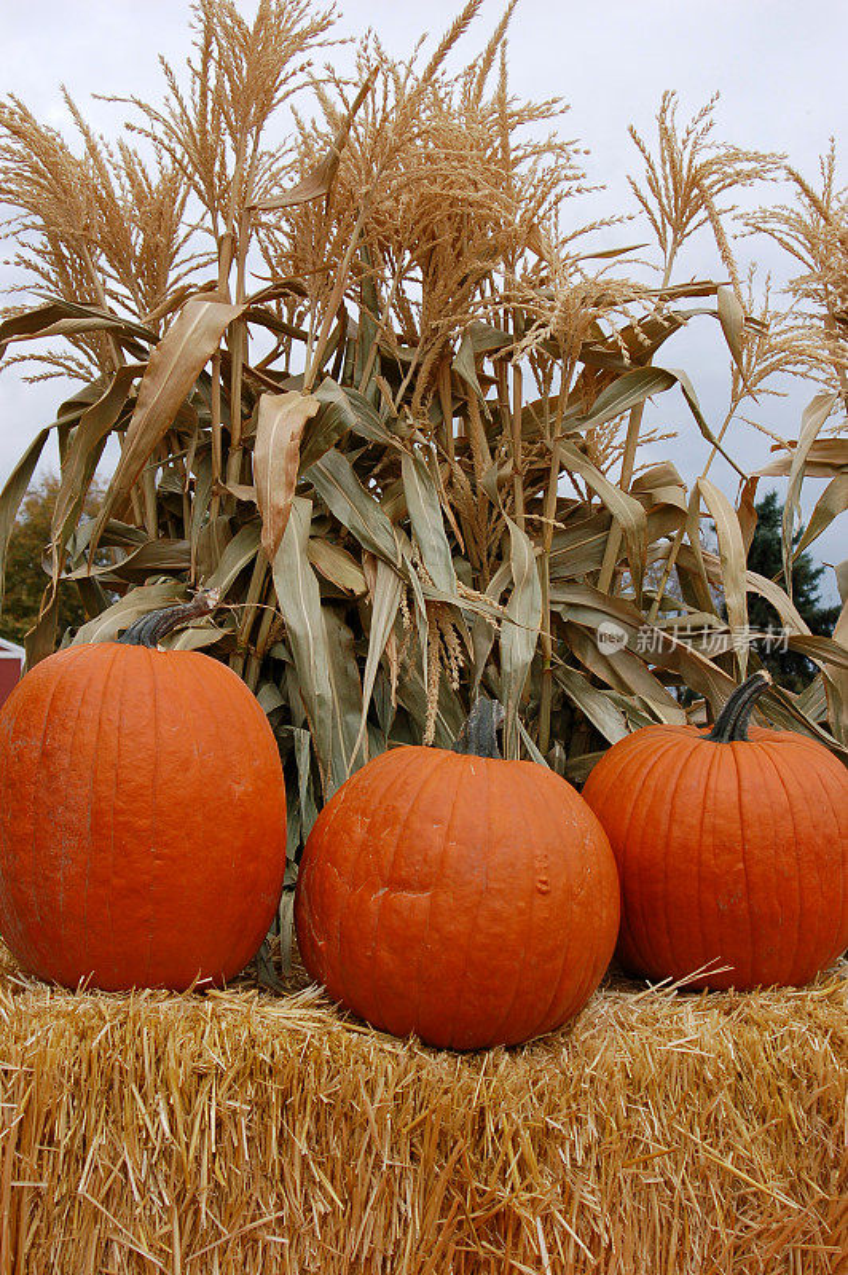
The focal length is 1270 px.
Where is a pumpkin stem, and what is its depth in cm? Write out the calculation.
Pixel: (168, 620)
Edges: (118, 641), (219, 595)
Size in pixels = sqrt((219 - 118)**2 + (641 - 595)**2) = 111 px
Physical size ~ 11.5 cm
Distance = focal length * physical size / size in pixels = 1270 * 11.5 / 111 = 131.6 cm
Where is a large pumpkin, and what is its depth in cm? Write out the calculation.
Pixel: (458, 896)
Edges: (305, 861), (617, 928)
Size in pixels = sqrt((617 - 305)**2 + (928 - 861)**2) = 319 px
Physical size ~ 30.6 cm
Distance = focal length * physical size / size in pixels = 1270 * 30.6 / 319 = 121.8 cm
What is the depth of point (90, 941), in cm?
121.1
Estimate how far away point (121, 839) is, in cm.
120.3
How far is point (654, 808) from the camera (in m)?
1.389
